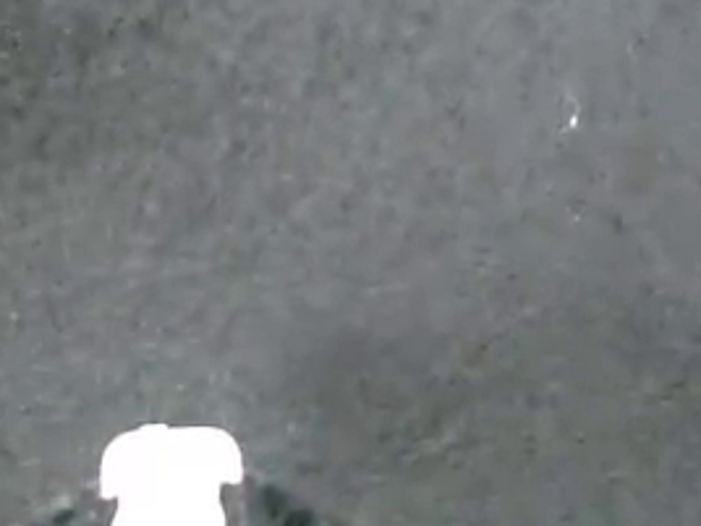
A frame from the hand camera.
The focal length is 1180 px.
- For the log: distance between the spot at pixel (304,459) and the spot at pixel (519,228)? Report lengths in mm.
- 42 millimetres
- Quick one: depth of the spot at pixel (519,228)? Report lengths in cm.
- 15.8 centimetres
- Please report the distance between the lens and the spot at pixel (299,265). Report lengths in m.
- 0.155 metres
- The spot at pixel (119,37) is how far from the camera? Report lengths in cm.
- 14.7 centimetres
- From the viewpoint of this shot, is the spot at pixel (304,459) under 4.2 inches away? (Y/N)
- N
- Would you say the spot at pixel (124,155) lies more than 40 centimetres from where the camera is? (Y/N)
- N
